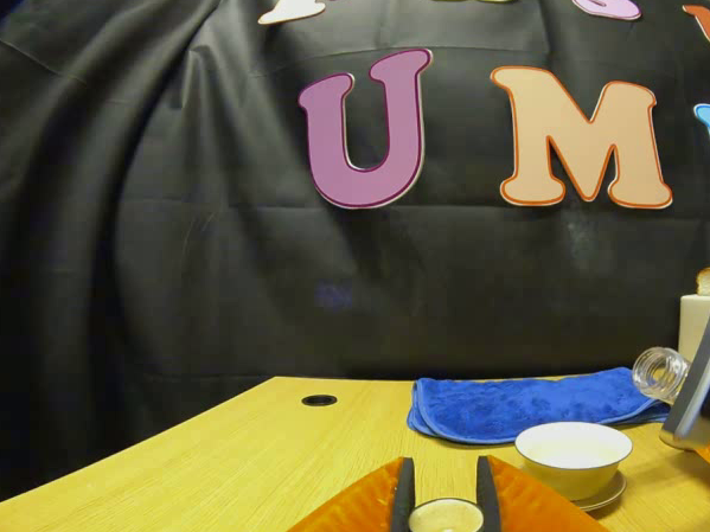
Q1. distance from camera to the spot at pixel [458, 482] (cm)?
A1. Estimated at 25.7 centimeters.

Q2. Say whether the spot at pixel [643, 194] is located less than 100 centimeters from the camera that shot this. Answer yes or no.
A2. Yes.

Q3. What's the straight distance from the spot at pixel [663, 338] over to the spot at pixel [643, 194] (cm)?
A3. Around 31.3 centimeters, point to point.

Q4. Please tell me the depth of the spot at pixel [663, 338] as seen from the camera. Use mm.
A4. Approximately 514 millimeters.

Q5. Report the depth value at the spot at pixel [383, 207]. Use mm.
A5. Its depth is about 652 millimeters.

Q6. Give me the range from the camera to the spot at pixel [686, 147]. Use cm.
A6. I'd estimate 51.5 centimeters.

